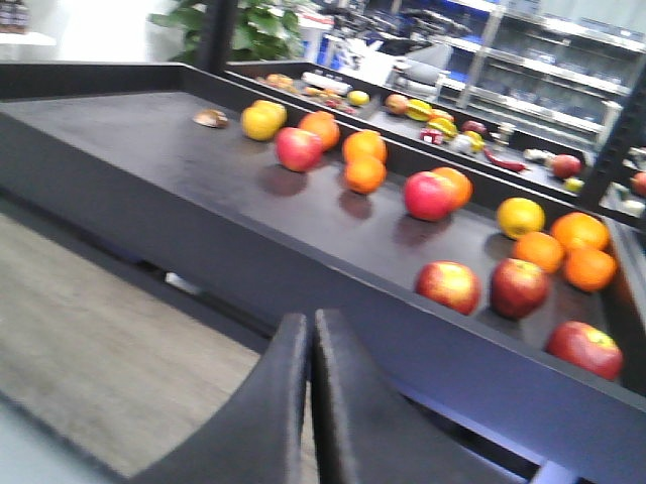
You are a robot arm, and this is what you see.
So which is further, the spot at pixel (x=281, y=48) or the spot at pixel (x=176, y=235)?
spot at pixel (x=281, y=48)
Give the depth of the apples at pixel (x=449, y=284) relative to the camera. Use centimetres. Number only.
59.2
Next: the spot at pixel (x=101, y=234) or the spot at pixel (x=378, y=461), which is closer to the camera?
spot at pixel (x=378, y=461)
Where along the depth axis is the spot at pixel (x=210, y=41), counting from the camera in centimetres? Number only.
138.2
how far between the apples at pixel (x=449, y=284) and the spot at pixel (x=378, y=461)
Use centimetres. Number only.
55.1
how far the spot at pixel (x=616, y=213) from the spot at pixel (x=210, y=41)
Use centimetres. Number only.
110.8
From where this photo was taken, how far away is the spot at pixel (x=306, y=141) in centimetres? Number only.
100.5
